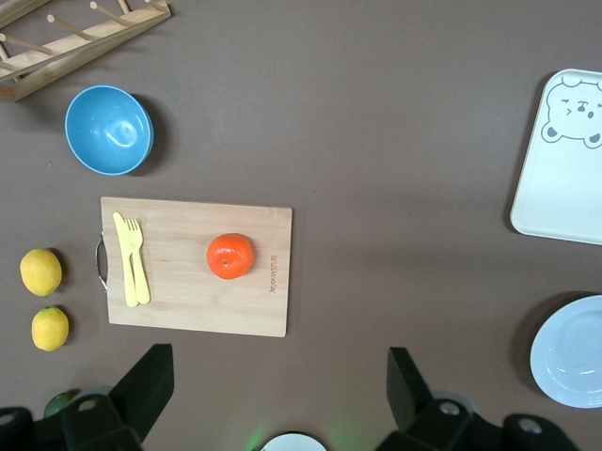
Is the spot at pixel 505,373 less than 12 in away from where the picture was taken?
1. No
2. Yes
1
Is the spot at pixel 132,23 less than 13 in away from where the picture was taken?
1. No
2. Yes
1
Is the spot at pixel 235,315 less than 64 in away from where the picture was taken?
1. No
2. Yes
2
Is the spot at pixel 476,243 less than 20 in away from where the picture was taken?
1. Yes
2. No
2
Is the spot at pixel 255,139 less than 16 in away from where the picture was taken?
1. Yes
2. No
2
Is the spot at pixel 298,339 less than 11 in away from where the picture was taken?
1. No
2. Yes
1
